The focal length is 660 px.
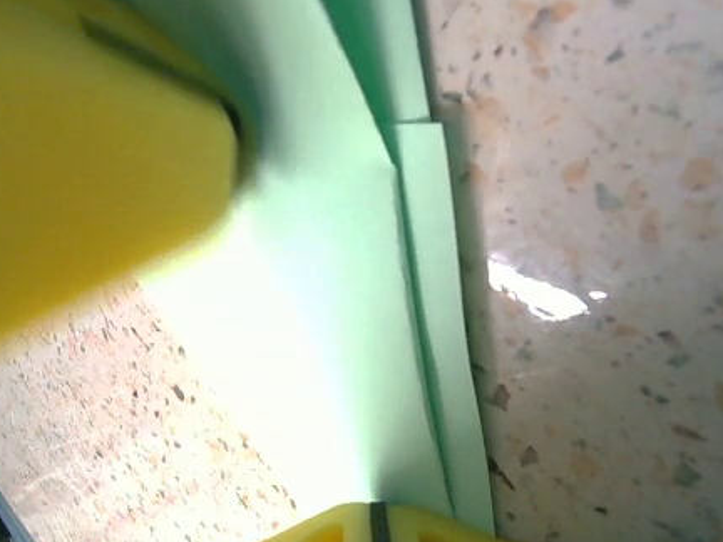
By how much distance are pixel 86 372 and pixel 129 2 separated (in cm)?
10.7

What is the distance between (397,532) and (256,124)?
0.05 metres

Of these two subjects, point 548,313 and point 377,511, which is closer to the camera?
point 548,313

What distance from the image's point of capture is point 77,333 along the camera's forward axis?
16.4 centimetres

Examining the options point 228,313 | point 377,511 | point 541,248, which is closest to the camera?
point 541,248

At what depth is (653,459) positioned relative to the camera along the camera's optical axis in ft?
0.19

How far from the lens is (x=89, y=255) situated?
0.07 m

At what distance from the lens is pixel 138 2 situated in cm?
9.3

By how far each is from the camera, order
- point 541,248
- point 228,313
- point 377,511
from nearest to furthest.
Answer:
point 541,248 < point 377,511 < point 228,313

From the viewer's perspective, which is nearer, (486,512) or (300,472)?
(486,512)

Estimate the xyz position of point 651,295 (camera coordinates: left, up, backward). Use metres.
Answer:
(-0.025, -0.002, -0.055)

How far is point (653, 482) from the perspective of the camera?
0.06 meters

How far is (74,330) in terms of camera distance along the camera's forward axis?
16.5 cm

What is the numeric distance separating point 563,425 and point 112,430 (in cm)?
13.7

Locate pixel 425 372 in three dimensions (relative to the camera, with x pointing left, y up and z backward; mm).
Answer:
(-8, -12, -76)

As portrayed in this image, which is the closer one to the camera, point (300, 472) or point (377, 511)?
point (377, 511)

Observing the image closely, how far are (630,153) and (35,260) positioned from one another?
2.08 inches

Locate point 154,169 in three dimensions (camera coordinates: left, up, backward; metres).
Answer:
(0.021, 0.010, -0.068)

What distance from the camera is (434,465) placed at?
3.12 inches

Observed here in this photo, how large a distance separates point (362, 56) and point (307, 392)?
0.162 ft

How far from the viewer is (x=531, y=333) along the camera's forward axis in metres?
0.07

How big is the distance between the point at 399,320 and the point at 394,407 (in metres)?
0.01

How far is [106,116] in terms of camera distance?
2.43 inches
